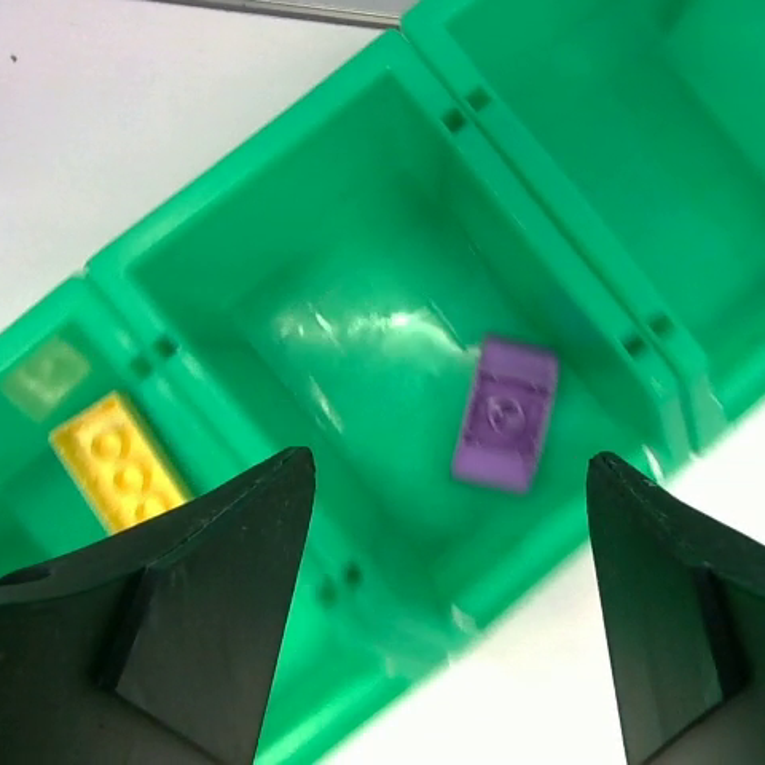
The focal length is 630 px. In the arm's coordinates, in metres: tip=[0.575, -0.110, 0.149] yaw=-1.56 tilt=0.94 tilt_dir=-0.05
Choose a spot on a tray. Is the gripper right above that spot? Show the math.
Tray: at (349, 335)
Spot straight below the gripper: (432, 446)
Error right in the picture ~ -0.036 m
Error up in the picture ~ 0.046 m
Picture right, in the arm's axes = (cos(yaw), sin(yaw)) = (cos(-1.56), sin(-1.56)) = (0.011, -1.000)
Picture up, in the arm's axes = (-sin(yaw), cos(yaw)) = (1.000, 0.011)
Move = error right * picture right + error up * picture up = -0.036 * (0.011, -1.000) + 0.046 * (1.000, 0.011) = (0.046, 0.037) m
Target = tip + move = (0.575, -0.110) + (0.046, 0.037) = (0.621, -0.073) m
Distance to move = sqrt(0.046**2 + 0.037**2) = 0.059 m
Lined up (within 0.02 m)? 0.059 >= 0.02, so no
